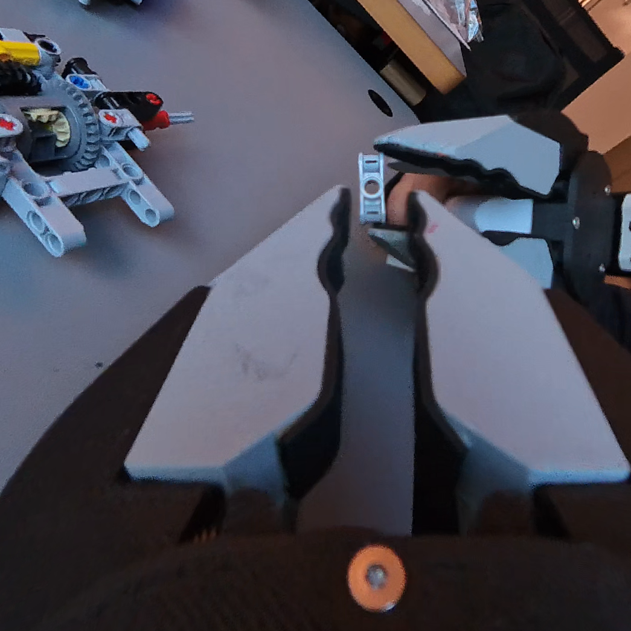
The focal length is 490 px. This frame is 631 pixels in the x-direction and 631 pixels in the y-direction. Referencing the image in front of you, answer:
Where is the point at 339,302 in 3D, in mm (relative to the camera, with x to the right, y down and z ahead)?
(14, -10, 246)

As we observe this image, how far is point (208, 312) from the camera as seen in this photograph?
9.3 cm

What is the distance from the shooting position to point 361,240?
0.292 m

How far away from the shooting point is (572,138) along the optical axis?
19.7 cm

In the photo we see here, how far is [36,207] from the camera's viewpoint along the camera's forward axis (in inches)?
5.49

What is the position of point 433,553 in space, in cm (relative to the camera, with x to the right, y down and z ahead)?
(1.3, 2.4, 5.5)

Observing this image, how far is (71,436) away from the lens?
0.076 meters

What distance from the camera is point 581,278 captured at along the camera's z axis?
21.3 centimetres

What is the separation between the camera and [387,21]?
1.541ft

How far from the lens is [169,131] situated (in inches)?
8.77

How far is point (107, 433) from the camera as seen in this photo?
0.076m

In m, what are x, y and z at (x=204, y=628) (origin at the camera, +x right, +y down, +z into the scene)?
(-0.010, 0.029, 0.054)
